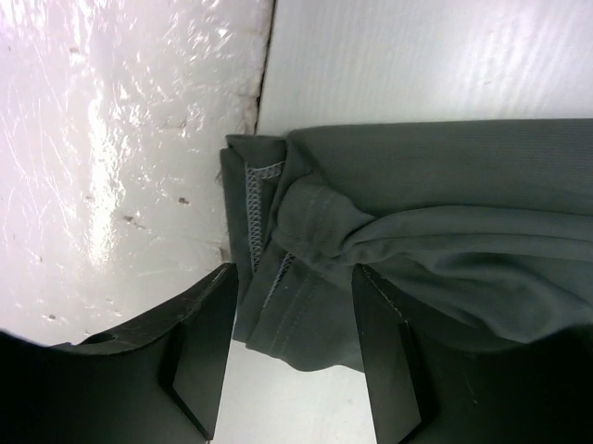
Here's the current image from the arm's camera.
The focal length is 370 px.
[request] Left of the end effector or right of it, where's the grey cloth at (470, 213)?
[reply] right
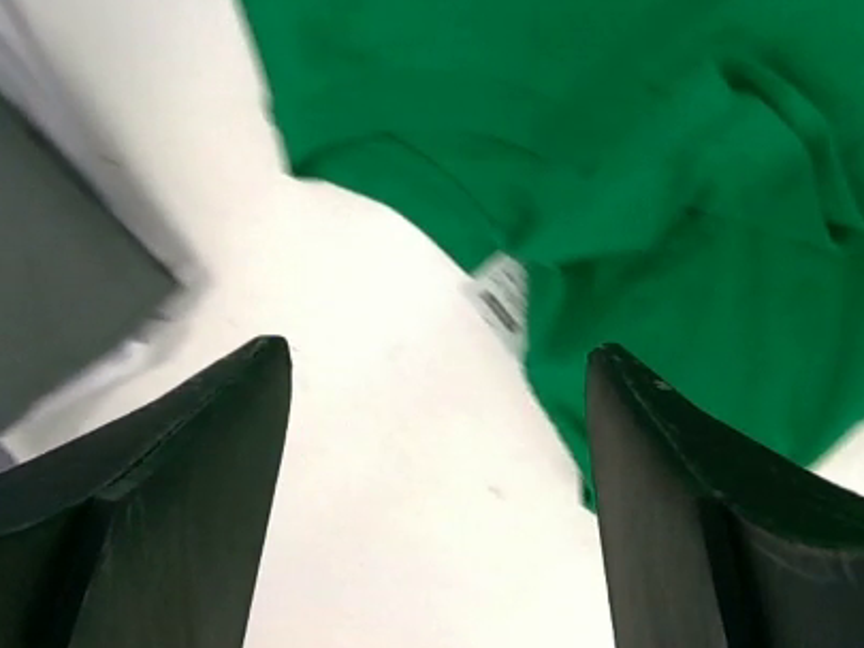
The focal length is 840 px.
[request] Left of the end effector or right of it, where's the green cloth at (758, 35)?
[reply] right
